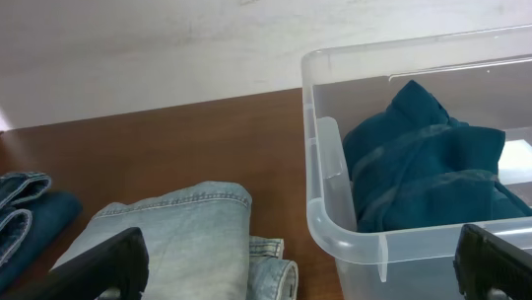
### how far from the garment at (31,214) are the gripper tips right now
(A) 0.786 meters
(B) 0.512 meters
(C) 0.334 meters
(D) 1.206 meters
C

### How far does the hand need to go straight ahead to be even with the container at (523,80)?
(A) 0.293 meters
(B) 0.166 meters
(C) 0.518 meters
(D) 0.094 meters
A

### Should the hand be moved left or right to match up with the container?
(A) right
(B) left
A

### Is the cloth at (423,158) beyond where the jaws end up after a 0.3 meters advance along their pointing direction?
(A) No
(B) Yes
A

